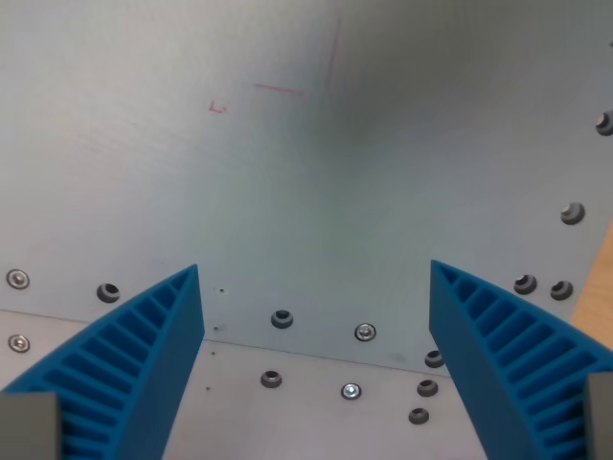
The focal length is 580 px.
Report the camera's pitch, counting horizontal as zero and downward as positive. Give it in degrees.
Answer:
About 67 deg.
